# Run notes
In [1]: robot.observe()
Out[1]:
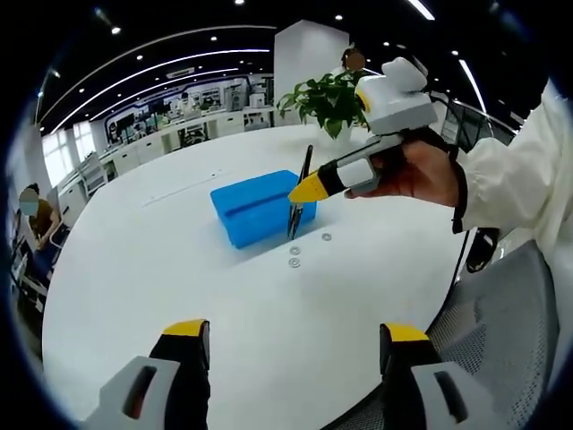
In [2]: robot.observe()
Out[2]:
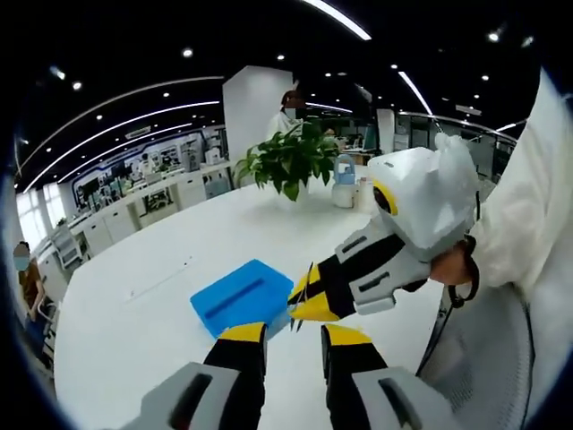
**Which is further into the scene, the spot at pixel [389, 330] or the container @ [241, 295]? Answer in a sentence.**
Of the spot at pixel [389, 330] and the container @ [241, 295], the one with the larger depth is the container @ [241, 295].

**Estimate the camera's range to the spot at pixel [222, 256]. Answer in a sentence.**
The spot at pixel [222, 256] lies at roughly 19.9 inches from the camera.

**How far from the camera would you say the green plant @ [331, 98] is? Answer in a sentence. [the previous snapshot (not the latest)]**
The depth of the green plant @ [331, 98] is 18.6 inches.

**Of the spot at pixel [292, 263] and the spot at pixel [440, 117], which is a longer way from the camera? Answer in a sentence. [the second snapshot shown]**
Of the two, the spot at pixel [292, 263] and the spot at pixel [440, 117], the farther is the spot at pixel [440, 117].

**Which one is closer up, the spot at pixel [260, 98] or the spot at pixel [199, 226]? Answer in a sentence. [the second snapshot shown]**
Between the spot at pixel [260, 98] and the spot at pixel [199, 226], the lens is nearest to the spot at pixel [199, 226].

